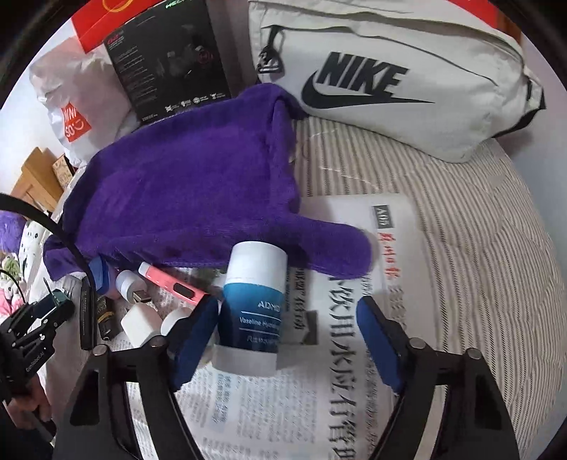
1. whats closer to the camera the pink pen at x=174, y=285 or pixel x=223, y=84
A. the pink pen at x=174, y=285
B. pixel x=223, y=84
A.
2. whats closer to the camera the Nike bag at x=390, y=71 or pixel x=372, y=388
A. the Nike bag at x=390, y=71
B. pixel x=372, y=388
B.
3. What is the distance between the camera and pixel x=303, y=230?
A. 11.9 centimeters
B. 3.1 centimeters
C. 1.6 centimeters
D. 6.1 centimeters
A.
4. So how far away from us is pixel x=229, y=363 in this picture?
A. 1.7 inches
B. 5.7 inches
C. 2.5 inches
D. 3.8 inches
D.
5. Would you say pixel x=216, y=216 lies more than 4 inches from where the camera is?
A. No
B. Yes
B.
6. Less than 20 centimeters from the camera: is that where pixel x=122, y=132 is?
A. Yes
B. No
B.
